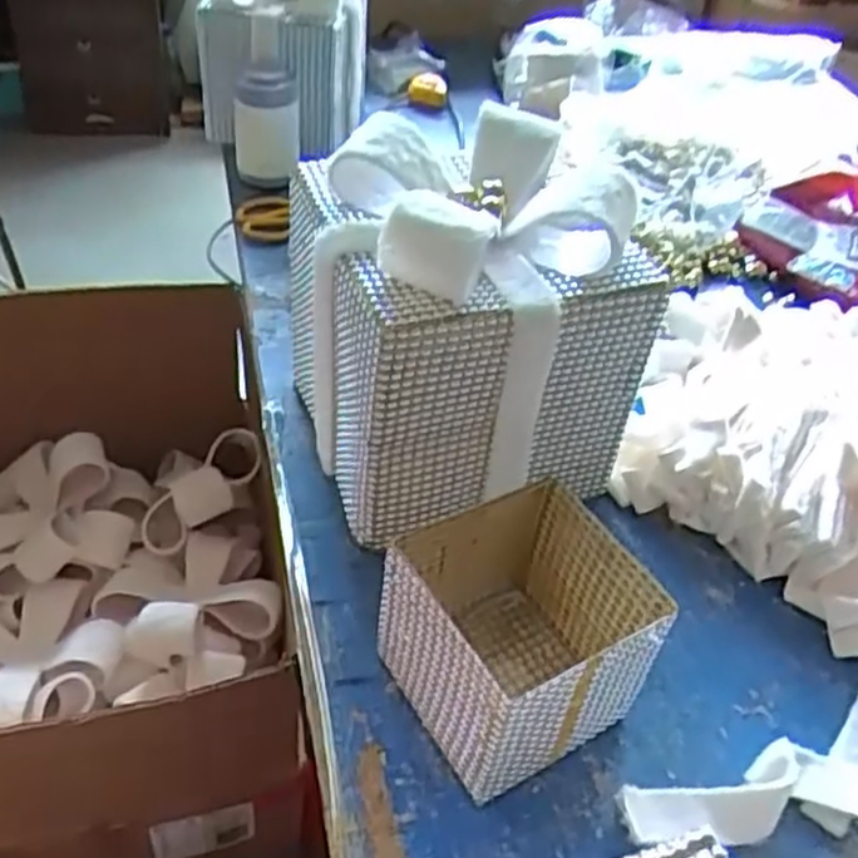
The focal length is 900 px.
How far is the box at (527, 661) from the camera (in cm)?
71.0
